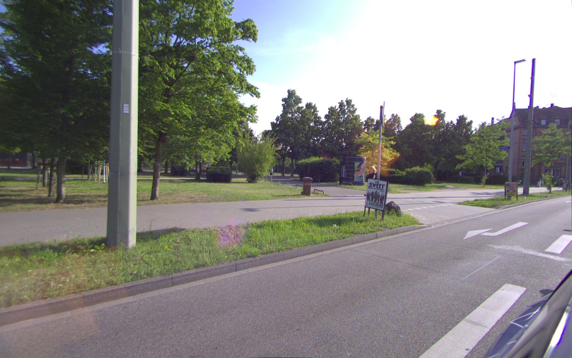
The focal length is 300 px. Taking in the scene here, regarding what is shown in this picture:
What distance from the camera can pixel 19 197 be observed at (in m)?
10.7

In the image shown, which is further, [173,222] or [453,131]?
[453,131]

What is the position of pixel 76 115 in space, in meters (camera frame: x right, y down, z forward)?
(-6.73, -1.89, 9.69)

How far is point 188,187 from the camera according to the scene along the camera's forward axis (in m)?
17.4

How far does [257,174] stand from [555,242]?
2422 centimetres

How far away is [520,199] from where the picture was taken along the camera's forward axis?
59.1 feet

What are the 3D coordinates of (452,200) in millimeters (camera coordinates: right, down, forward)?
(9272, 1306, 16066)

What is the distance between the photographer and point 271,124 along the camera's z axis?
4863cm

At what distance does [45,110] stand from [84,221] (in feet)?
15.8

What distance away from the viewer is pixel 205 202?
10516mm

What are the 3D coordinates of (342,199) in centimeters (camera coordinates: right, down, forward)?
(288, 107, 1408)

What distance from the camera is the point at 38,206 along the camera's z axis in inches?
327

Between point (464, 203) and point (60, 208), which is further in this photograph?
point (464, 203)

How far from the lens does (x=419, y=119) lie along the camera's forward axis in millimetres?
53654

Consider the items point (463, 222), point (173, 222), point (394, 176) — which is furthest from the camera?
point (394, 176)

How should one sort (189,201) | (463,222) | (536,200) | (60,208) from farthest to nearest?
(536,200) > (189,201) > (463,222) > (60,208)

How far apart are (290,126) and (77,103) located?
39.6 metres

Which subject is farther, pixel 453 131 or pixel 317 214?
pixel 453 131

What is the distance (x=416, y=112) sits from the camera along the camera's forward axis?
5546cm

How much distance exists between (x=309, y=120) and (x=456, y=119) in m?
27.9

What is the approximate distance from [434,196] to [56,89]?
1883 centimetres

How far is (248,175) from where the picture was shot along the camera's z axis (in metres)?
29.4

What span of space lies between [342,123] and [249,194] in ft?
126
